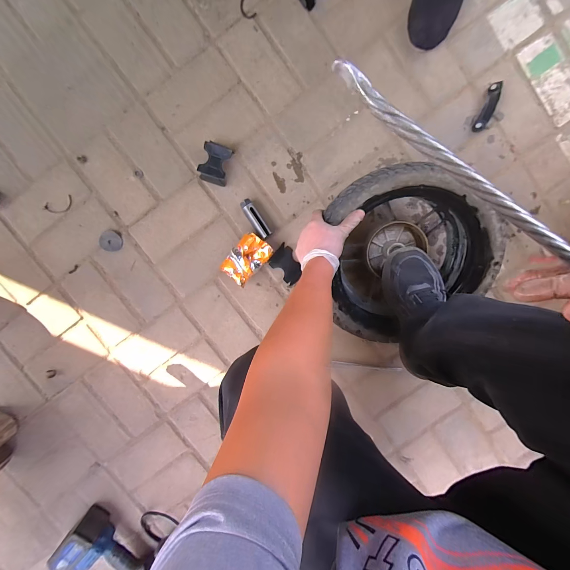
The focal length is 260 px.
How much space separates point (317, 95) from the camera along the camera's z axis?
55.9 cm

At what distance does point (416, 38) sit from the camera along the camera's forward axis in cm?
53.5

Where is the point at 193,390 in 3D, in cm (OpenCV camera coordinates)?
(-22.1, 25.4, 62.6)

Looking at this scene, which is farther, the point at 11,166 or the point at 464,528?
the point at 11,166

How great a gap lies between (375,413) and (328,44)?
82.4 centimetres

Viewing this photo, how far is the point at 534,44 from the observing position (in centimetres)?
54.6

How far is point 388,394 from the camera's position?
618 mm

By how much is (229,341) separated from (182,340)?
111 mm

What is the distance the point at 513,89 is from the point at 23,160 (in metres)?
1.075

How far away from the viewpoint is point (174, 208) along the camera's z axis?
58.3 centimetres

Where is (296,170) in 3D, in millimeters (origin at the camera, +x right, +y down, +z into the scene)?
(25, -253, 576)

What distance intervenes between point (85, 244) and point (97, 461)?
1.724 ft

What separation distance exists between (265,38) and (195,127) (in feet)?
0.771

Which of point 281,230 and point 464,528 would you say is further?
point 281,230

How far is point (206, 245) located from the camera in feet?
1.928

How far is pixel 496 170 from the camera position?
0.579 meters

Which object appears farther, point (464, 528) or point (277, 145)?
point (277, 145)

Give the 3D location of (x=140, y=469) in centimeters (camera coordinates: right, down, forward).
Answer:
(-35.9, 45.7, 64.7)

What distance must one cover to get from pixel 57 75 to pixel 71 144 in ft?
0.470

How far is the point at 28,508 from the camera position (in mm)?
647

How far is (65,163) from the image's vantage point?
577mm
